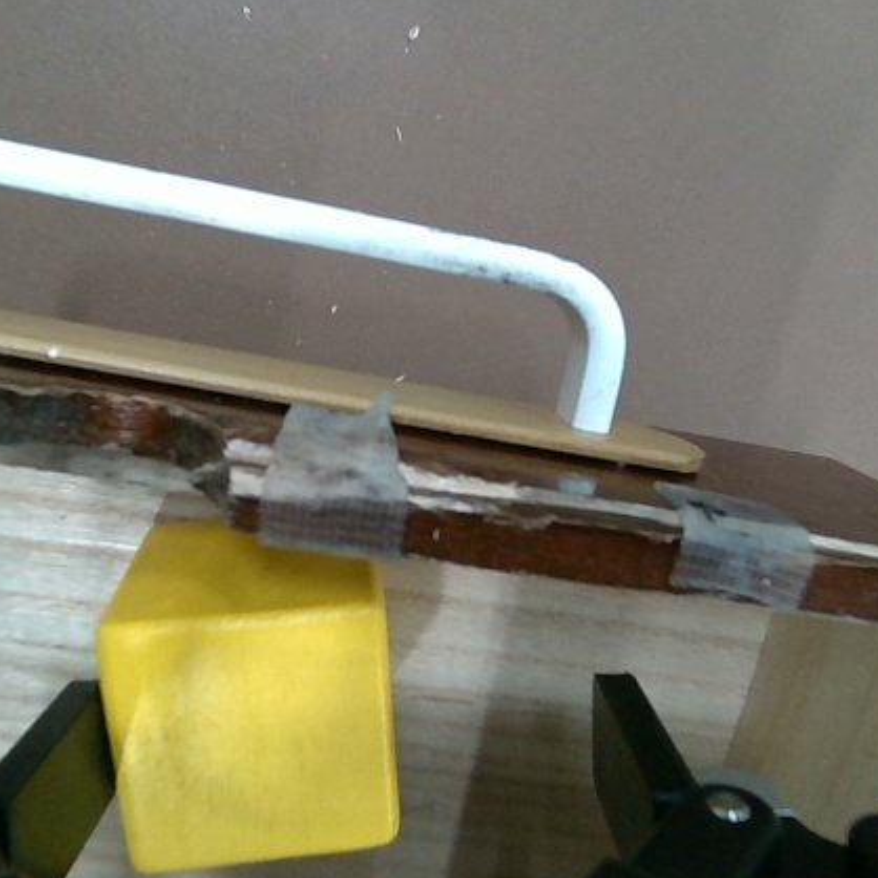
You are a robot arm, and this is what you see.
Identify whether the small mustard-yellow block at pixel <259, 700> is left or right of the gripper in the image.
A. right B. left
B.
